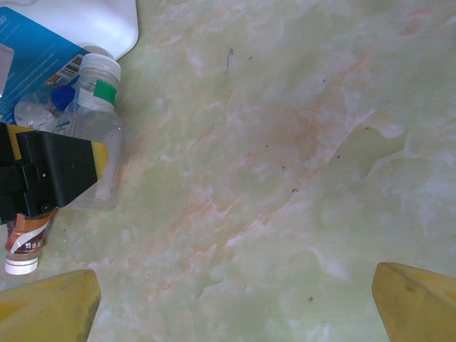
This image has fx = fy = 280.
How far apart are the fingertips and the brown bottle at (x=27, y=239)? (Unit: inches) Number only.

13.1

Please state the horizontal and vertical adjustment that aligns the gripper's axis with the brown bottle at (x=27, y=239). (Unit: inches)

9.4 to the left / 5.3 down

